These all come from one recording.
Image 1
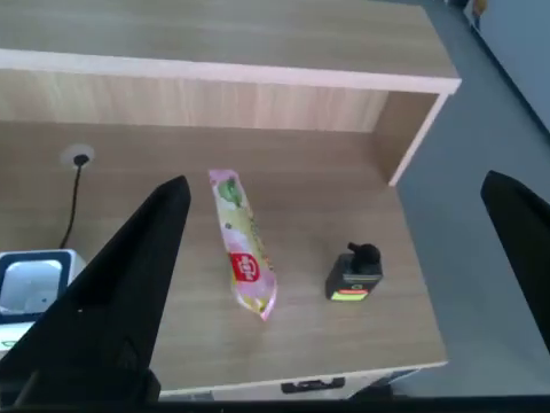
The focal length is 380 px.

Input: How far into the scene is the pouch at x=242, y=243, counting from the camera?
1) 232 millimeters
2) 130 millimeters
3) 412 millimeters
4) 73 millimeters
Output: 3
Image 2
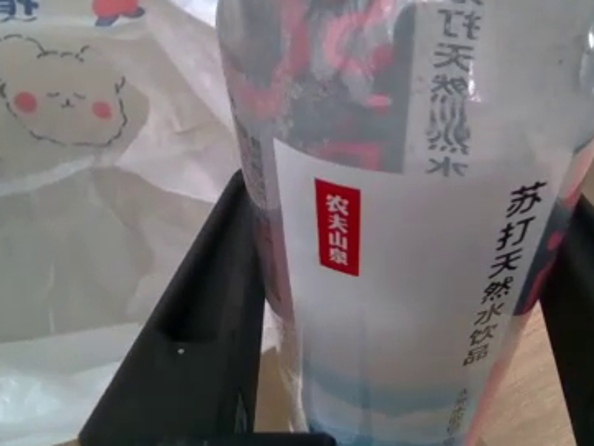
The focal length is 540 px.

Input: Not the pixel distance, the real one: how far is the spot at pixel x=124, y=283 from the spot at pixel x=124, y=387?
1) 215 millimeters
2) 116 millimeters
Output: 1
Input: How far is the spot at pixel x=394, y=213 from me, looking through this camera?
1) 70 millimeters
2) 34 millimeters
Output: 1
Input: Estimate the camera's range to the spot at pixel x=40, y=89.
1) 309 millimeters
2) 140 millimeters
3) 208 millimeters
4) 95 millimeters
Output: 1
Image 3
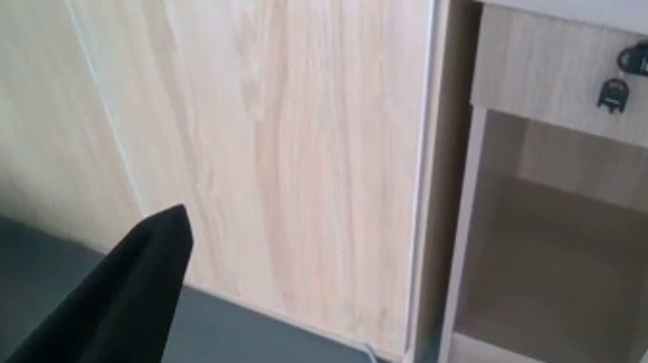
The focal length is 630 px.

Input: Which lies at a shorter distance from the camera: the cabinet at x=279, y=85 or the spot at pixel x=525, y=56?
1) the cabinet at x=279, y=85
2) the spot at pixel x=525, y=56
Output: 2
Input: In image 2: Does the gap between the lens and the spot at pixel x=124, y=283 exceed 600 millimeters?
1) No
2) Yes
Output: 1
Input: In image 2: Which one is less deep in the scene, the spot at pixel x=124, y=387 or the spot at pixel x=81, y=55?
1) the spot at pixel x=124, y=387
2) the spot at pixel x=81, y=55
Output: 1
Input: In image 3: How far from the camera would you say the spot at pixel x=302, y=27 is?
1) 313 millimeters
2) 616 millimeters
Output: 2
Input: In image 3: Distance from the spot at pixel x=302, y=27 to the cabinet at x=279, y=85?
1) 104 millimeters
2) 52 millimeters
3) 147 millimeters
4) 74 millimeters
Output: 4
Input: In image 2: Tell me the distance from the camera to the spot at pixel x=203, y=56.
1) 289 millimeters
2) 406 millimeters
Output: 1
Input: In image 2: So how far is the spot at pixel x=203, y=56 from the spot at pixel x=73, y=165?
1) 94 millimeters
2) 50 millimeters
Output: 1
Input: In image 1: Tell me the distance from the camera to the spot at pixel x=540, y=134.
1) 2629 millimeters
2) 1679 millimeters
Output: 2
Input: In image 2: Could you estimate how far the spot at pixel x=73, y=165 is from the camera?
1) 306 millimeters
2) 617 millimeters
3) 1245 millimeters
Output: 1
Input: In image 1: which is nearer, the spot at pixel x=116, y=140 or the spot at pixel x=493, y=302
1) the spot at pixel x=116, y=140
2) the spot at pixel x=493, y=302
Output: 1
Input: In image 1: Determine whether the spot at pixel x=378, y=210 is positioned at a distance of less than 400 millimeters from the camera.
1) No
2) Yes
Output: 1
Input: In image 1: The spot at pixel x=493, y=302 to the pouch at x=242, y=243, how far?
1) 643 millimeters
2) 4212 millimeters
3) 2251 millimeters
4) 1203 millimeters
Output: 4
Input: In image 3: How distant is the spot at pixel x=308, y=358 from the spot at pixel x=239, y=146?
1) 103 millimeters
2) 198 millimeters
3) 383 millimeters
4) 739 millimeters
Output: 3
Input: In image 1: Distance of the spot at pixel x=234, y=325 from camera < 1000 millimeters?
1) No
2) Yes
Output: 2
